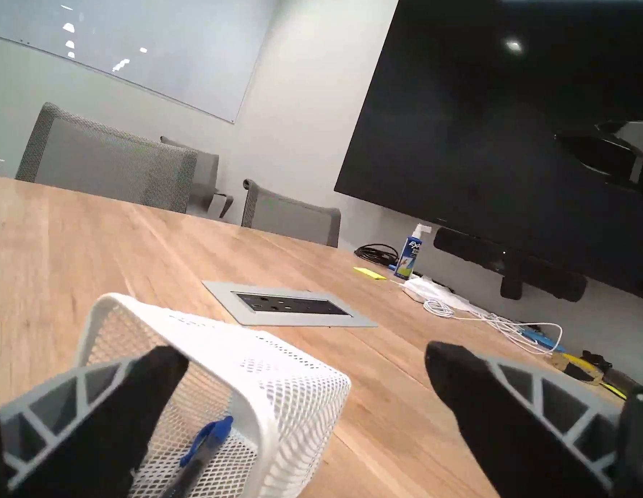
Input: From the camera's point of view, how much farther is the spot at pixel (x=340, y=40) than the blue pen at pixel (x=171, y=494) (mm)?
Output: About 1761 millimetres.
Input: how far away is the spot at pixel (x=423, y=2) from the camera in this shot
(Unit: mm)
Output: About 1348 millimetres.
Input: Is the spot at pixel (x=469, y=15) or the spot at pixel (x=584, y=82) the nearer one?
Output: The spot at pixel (x=584, y=82).
